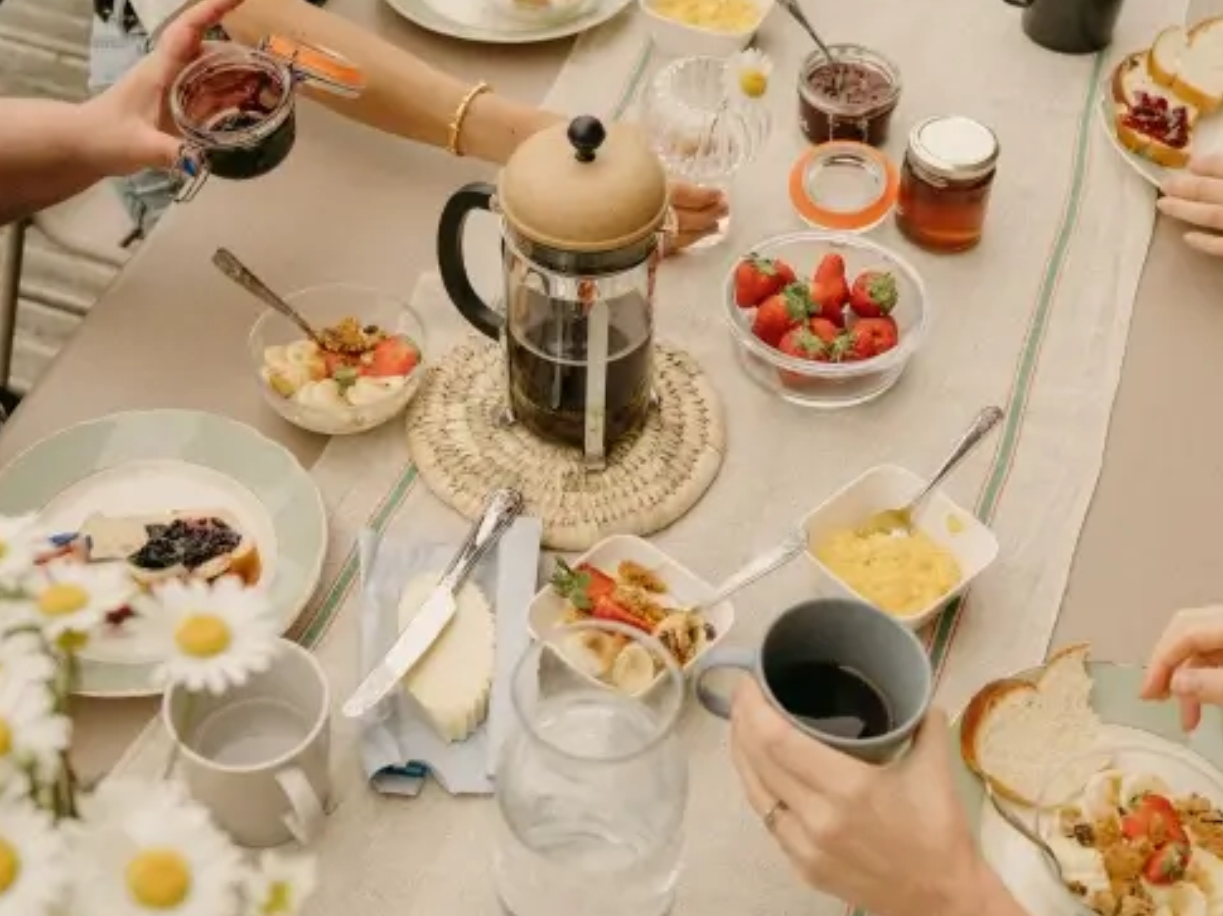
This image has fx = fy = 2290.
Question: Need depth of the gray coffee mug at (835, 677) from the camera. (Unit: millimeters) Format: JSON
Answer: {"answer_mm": 1210}

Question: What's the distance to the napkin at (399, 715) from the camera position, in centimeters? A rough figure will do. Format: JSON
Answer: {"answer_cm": 130}

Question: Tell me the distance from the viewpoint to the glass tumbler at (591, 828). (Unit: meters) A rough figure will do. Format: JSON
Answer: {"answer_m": 1.15}

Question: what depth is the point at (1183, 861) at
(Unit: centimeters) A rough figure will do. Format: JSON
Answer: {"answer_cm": 122}

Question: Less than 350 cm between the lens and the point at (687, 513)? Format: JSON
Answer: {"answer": true}

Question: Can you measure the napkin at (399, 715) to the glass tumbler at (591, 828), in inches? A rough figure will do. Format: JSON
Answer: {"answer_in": 7}

